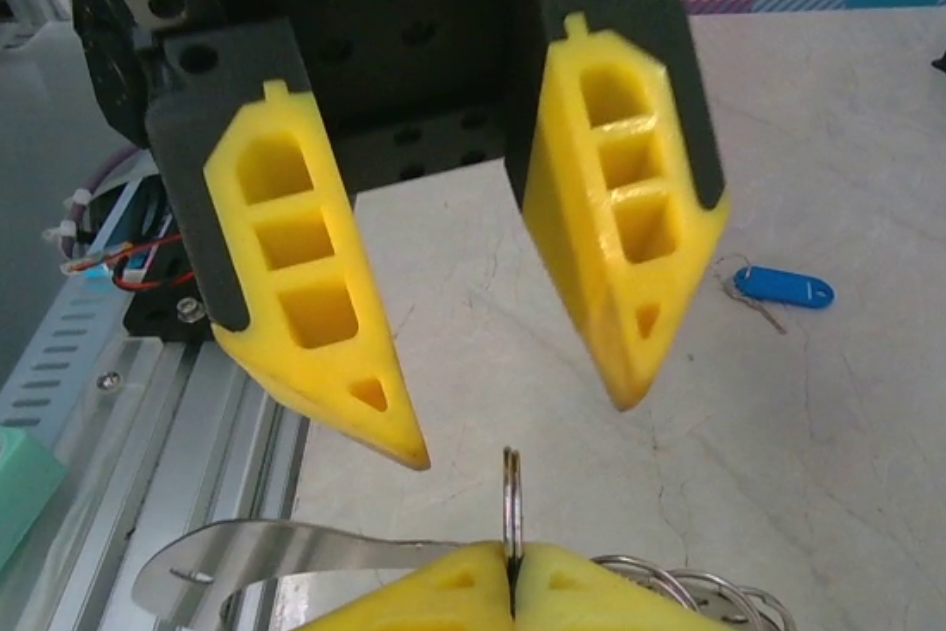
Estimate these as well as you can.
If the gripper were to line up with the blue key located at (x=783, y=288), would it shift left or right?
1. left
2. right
2.
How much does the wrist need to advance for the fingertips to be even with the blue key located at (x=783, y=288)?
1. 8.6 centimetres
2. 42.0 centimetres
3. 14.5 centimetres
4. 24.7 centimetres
4.
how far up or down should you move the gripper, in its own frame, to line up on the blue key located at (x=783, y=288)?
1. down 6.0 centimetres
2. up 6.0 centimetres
1.
